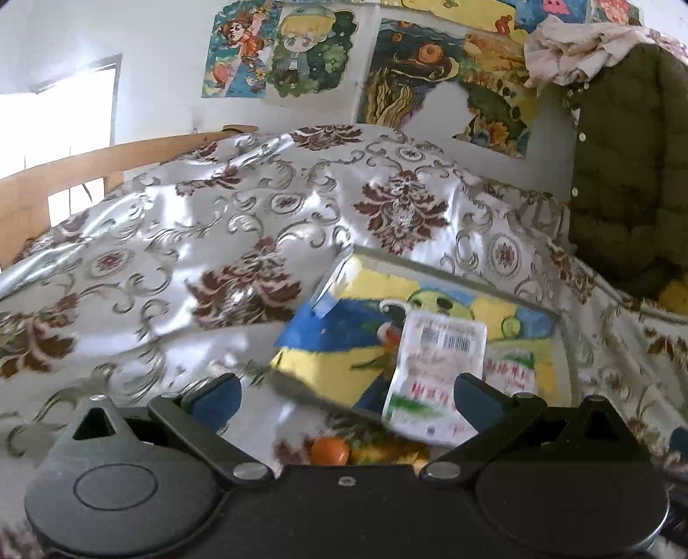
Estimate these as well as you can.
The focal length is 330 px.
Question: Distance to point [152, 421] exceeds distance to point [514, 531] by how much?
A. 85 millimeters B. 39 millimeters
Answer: B.

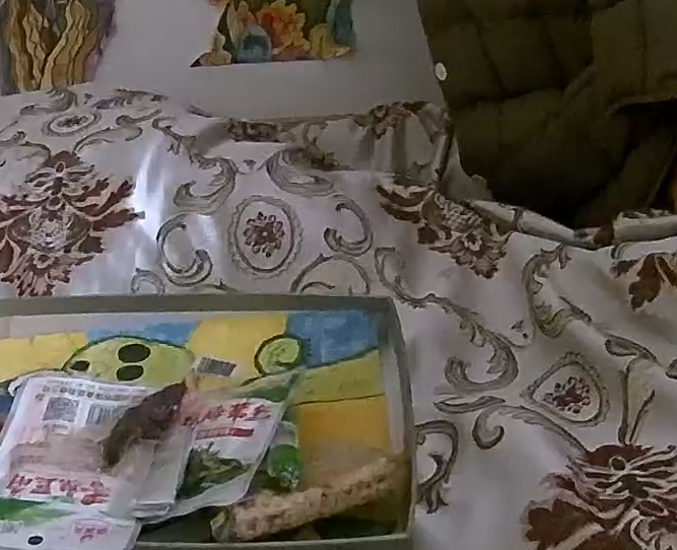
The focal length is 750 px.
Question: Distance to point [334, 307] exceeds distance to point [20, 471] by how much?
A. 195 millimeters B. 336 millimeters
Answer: A.

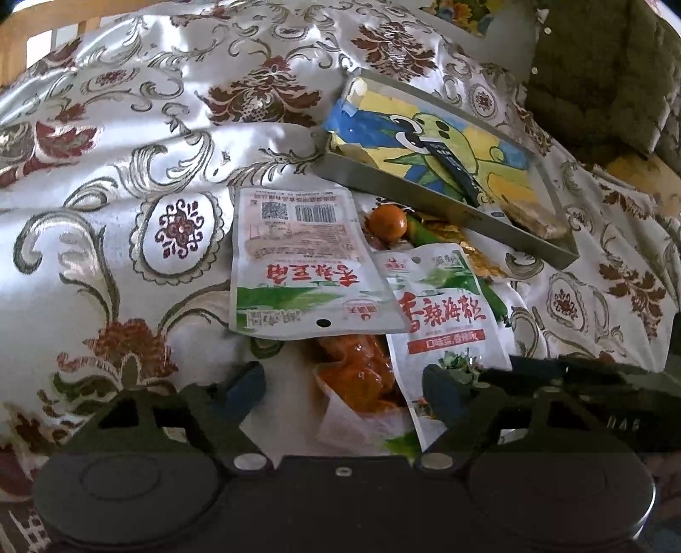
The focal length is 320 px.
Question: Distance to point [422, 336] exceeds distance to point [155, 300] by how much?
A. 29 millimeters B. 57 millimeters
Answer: B.

